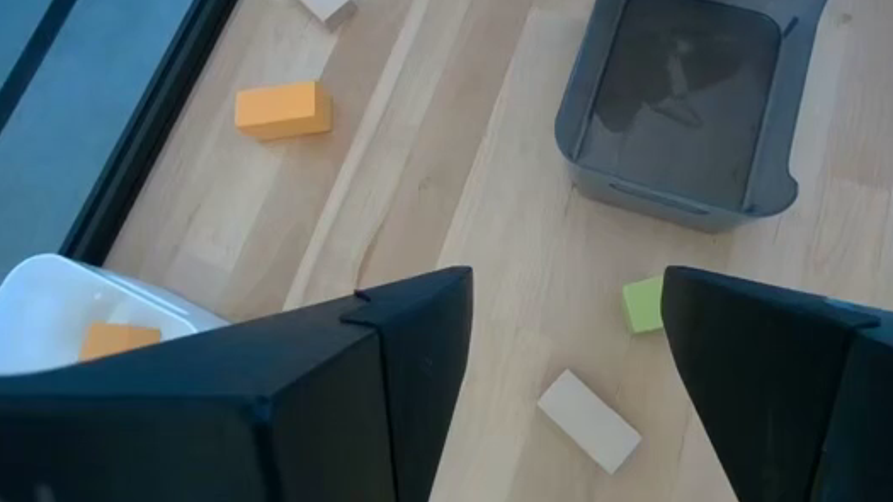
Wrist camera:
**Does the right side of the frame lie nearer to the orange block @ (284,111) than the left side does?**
No

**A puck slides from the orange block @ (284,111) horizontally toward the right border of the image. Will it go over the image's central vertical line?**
Yes

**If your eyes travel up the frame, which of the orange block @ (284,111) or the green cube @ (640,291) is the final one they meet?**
The orange block

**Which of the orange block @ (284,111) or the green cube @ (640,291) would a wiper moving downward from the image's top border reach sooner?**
The orange block

